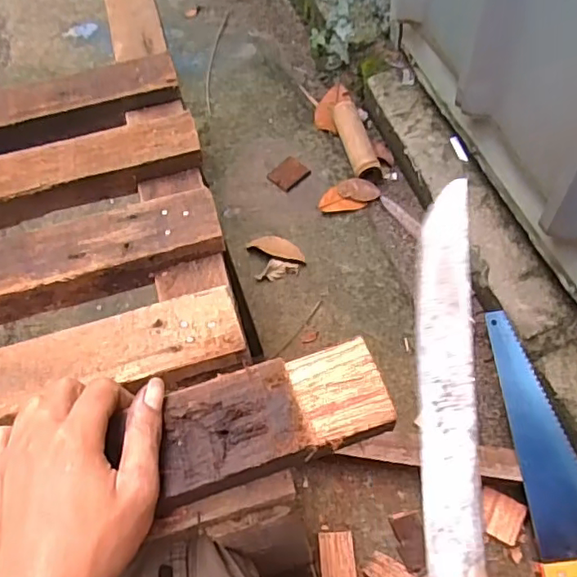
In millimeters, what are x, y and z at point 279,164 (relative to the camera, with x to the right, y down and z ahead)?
(-18, -237, 1103)

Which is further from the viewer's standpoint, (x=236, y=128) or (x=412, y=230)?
(x=236, y=128)

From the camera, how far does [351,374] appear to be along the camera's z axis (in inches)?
14.29

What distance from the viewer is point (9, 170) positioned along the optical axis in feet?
1.754

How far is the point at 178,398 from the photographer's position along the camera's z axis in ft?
1.148

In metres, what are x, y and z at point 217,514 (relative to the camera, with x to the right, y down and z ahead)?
(-0.043, 0.139, 0.354)

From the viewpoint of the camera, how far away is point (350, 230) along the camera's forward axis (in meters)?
1.006

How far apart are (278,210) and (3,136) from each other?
534mm

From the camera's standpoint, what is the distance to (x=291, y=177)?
1.072m

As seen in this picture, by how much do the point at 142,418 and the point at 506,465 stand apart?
552 mm

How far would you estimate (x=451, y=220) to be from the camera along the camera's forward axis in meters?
0.355

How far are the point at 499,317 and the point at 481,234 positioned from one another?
190mm

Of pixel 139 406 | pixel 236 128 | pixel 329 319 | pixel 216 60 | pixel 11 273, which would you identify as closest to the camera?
pixel 139 406

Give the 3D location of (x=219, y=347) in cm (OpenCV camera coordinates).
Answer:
(-5.0, 4.3, 41.4)

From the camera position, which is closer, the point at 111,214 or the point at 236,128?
the point at 111,214

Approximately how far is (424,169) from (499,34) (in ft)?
0.904

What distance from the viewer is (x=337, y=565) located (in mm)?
720

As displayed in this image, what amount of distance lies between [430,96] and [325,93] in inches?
10.32

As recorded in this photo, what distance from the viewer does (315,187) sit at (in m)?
1.065

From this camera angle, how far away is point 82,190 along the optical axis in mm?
534

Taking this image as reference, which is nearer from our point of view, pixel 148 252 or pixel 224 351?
pixel 224 351

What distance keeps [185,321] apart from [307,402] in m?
0.123

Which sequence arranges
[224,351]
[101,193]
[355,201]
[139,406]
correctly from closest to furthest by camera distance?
1. [139,406]
2. [224,351]
3. [101,193]
4. [355,201]
